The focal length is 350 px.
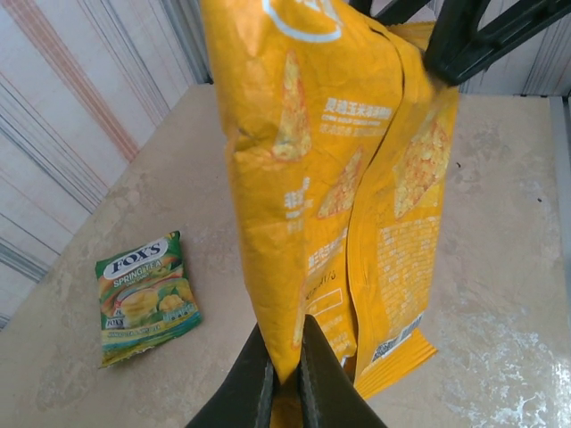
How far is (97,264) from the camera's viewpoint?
0.527m

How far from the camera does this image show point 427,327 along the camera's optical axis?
39.1 centimetres

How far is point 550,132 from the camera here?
1.704 ft

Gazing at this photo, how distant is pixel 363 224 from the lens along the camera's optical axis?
0.365 feet

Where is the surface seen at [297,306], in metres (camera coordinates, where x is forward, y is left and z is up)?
(0.073, -0.003, -0.020)

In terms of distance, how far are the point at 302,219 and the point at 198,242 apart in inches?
18.94

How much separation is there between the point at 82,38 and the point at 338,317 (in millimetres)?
641

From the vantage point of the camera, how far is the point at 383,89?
82mm

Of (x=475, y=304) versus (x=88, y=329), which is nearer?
(x=475, y=304)

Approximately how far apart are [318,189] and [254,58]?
3.5 centimetres

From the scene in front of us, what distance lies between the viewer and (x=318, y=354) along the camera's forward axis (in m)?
0.071

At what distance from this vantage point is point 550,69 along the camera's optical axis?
1.941 feet

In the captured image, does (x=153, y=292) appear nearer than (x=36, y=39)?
Yes

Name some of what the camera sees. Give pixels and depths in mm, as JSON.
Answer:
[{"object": "orange-yellow snack packet", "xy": [303, 178], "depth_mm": 67}]

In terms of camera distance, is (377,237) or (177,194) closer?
(377,237)

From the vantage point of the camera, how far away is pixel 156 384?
16.29 inches

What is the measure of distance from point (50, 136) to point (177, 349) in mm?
378

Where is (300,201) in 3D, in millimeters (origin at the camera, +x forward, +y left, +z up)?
(66, -3, 2)
